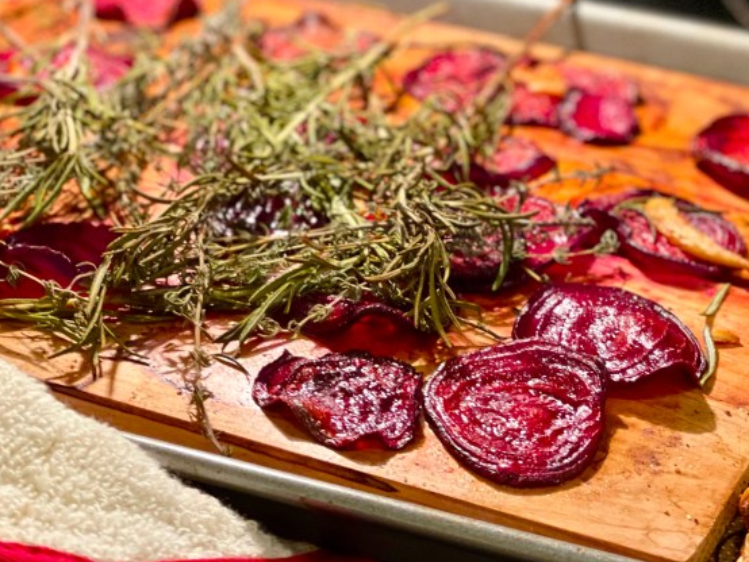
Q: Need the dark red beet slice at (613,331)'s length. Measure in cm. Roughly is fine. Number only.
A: 6
